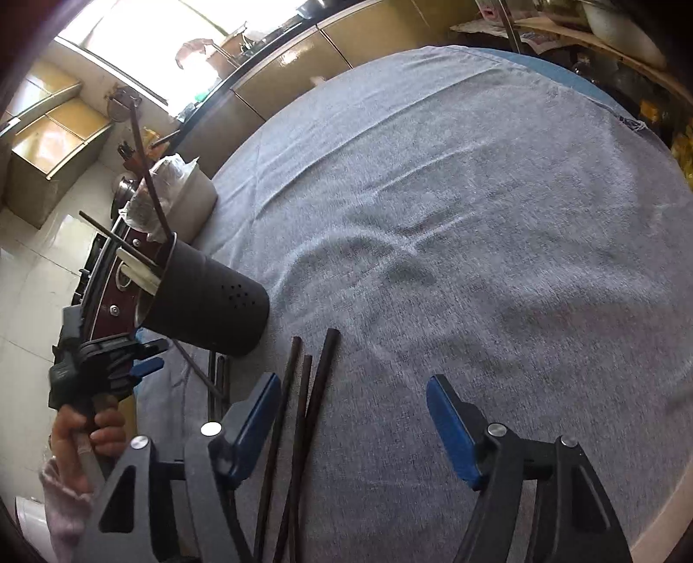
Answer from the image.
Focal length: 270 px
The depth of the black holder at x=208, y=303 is 7.0 in.
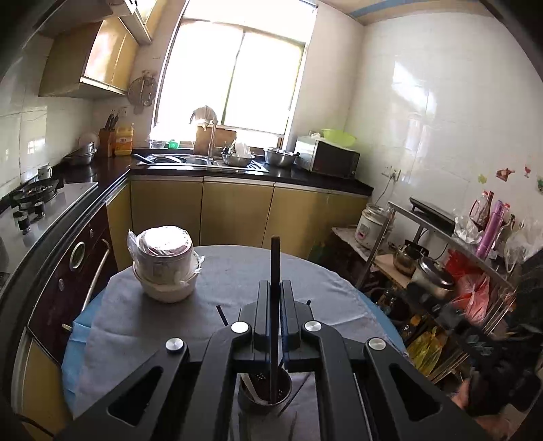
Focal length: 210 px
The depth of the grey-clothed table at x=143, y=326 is 15.1 in.
